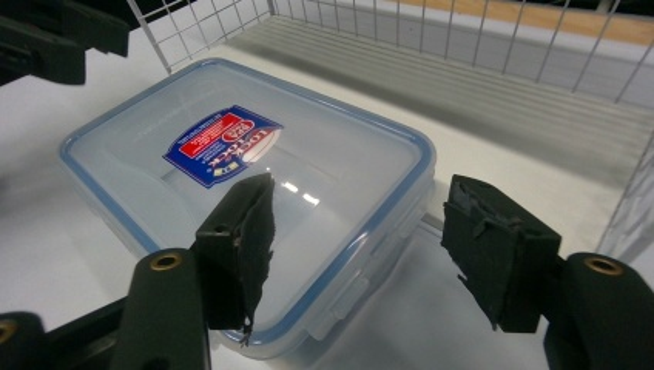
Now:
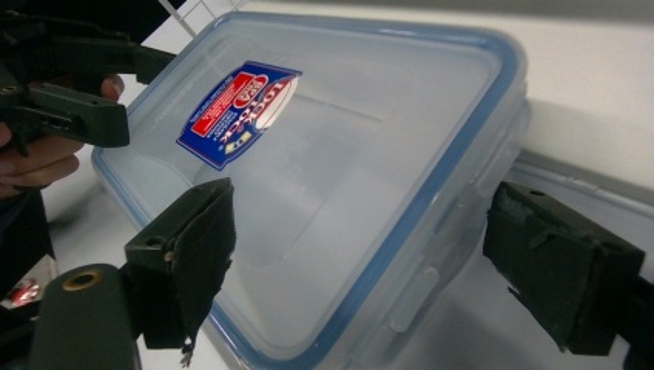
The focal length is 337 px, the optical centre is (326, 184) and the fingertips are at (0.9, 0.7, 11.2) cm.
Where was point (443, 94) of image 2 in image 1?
[383, 166]
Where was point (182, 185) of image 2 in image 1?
[170, 195]
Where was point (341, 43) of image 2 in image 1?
[315, 113]
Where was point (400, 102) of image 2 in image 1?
[353, 166]
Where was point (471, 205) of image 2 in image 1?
[394, 241]
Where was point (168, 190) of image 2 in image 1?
[154, 197]
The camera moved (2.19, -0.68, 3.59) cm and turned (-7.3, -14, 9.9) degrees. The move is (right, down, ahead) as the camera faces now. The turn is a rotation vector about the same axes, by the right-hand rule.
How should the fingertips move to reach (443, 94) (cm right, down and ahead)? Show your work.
Same point in image 1: (383, 166)
Lens distortion: small
With the camera's turn undone = (383, 166) rotated by (7.3, 14, -9.9) degrees = (466, 101)
Parallax in x = 466 - 443 = 23 px
Pixels from centre = 466 - 326 = 140 px
Depth = (focal length × move right - pixels from centre × move ahead) / parallax = (337 × 2.19 - 140 × 3.59) / 23 = (738.03 - 502.6) / 23 = 235.43 / 23 = 10.2 cm
Right of the camera = (x - centre x) × depth / focal length = (443 - 326) × 10.2 / 337 = 3.5 cm
Down from the camera = (y - centre y) × depth / focal length = (94 - 184) × 10.2 / 337 = -2.7 cm
From the fingertips = (right, down, depth) - fingertips = (3.5, -2.7, 10.2) - (0.9, 0.7, 11.2) = (2.6, -3.4, -1.0) cm
Between the fingers? no
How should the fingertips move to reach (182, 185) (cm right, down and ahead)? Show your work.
Same point in image 1: (170, 195)
Lens distortion: small
With the camera's turn undone = (170, 195) rotated by (7.3, 14, -9.9) degrees = (261, 171)
Parallax in x = 261 - 182 = 79 px
Pixels from centre = 261 - 326 = -65 px
Depth = (focal length × move right - pixels from centre × move ahead) / parallax = (337 × 2.19 - (-65) × 3.59) / 79 = (738.03 - (-233.35)) / 79 = 971.38 / 79 = 12.3 cm
Right of the camera = (x - centre x) × depth / focal length = (182 - 326) × 12.3 / 337 = -5.3 cm
Down from the camera = (y - centre y) × depth / focal length = (185 - 184) × 12.3 / 337 = 0.0 cm
From the fingertips = (right, down, depth) - fingertips = (-5.3, 0.0, 12.3) - (0.9, 0.7, 11.2) = (-6.2, -0.7, 1.1) cm
Between the fingers? no
